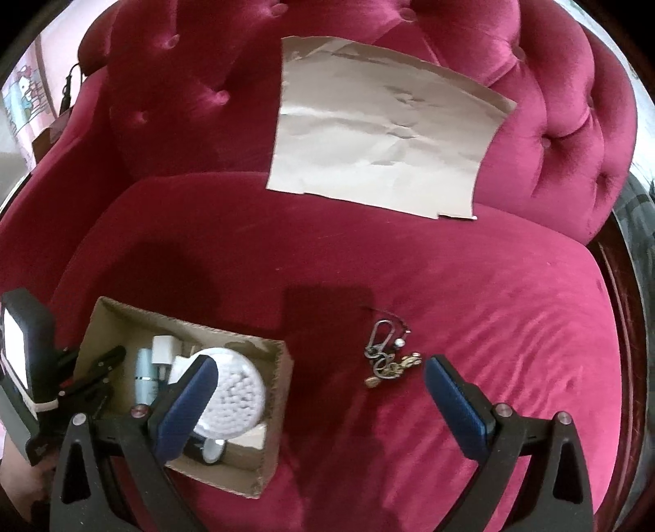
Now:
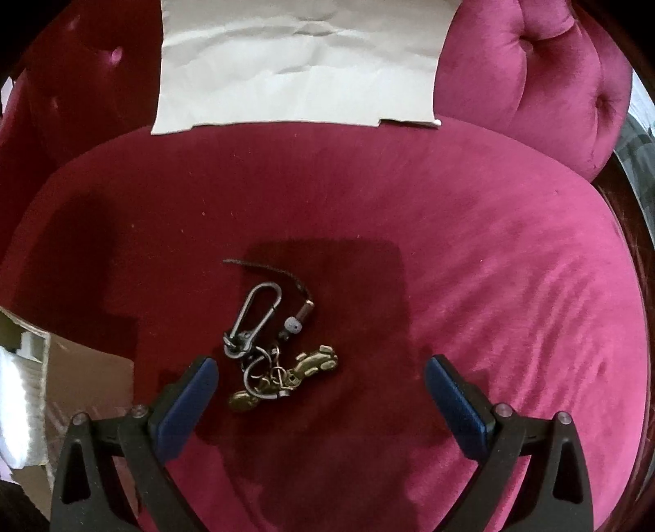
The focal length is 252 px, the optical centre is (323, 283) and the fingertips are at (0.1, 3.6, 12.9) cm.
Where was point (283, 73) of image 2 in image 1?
[376, 164]
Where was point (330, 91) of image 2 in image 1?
[407, 185]
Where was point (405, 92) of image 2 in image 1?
[455, 189]
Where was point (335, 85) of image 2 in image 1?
[410, 180]
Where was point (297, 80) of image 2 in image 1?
[385, 172]
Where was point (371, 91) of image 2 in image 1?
[433, 187]
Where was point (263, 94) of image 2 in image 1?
[361, 179]
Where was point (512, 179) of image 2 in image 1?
[520, 256]
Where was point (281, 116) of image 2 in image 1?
[374, 201]
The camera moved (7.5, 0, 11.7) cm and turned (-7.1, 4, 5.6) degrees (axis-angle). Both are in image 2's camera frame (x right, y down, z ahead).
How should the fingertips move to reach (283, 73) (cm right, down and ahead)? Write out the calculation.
Same point in image 1: (376, 164)
Lens distortion: too large to triangulate
Depth ≈ 18.9 cm
Right of the camera ≈ -4.0 cm
Down from the camera ≈ -21.6 cm
From the fingertips = (right, down, depth) - fingertips = (-4.0, -21.6, 18.9) - (0.1, 3.6, 12.9) = (-4.1, -25.2, 6.0) cm
Is that point where the fingertips would close? no
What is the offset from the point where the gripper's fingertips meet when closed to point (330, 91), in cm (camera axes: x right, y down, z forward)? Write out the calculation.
Same point in image 1: (407, 185)
Lens distortion: too large to triangulate
Depth ≈ 19.5 cm
Right of the camera ≈ 0.8 cm
Down from the camera ≈ -18.9 cm
From the fingertips = (right, down, depth) - fingertips = (0.8, -18.9, 19.5) - (0.1, 3.6, 12.9) = (0.7, -22.5, 6.6) cm
Is that point where the fingertips would close? no
